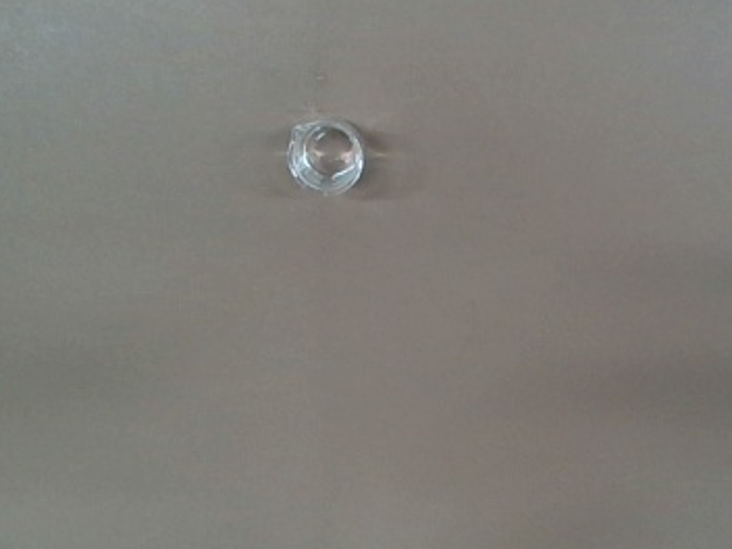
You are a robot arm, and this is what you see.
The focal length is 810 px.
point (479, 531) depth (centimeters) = 67
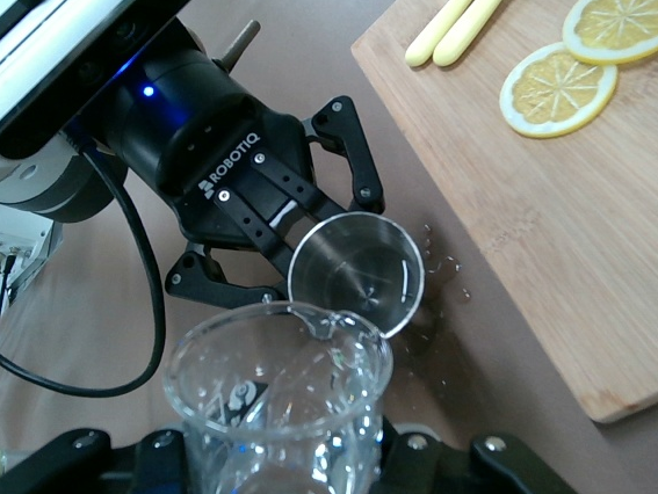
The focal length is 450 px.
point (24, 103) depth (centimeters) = 15
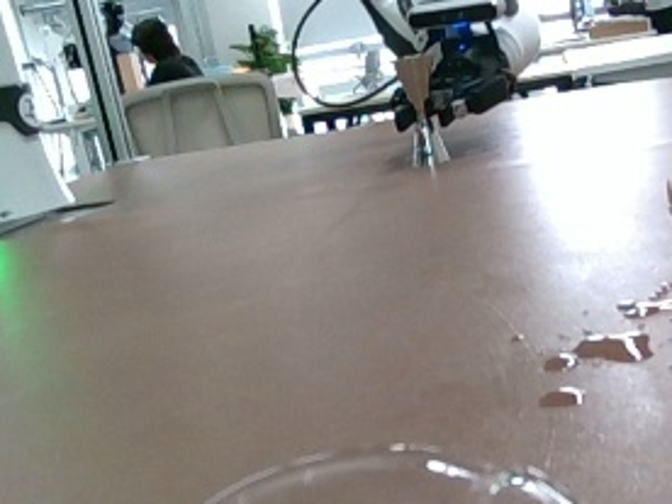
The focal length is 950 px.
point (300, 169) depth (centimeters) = 121
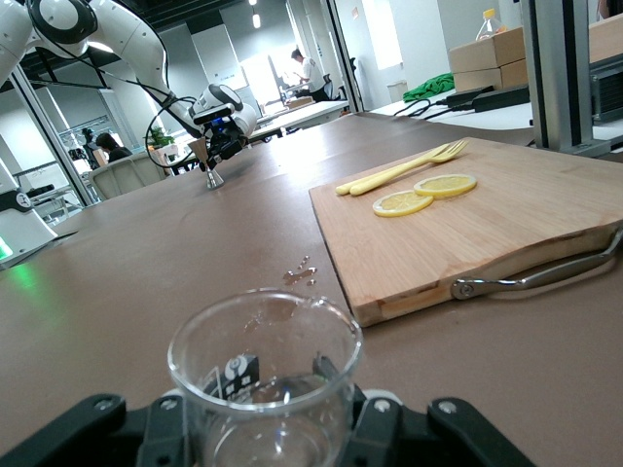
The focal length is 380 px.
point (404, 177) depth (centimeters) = 44
